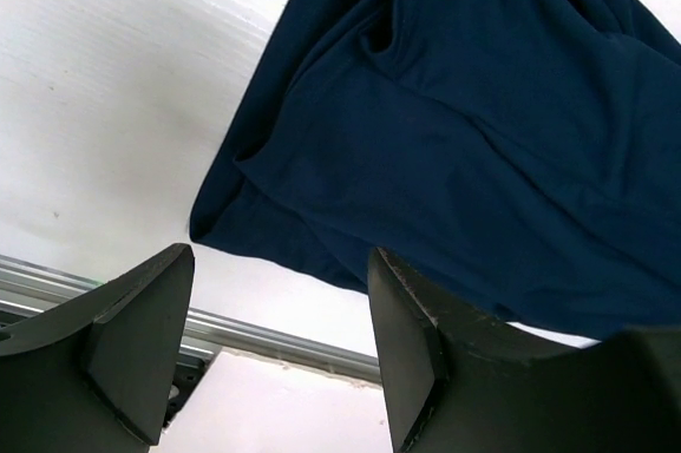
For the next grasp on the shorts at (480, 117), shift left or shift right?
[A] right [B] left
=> A
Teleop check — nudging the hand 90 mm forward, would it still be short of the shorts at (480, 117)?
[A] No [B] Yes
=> B
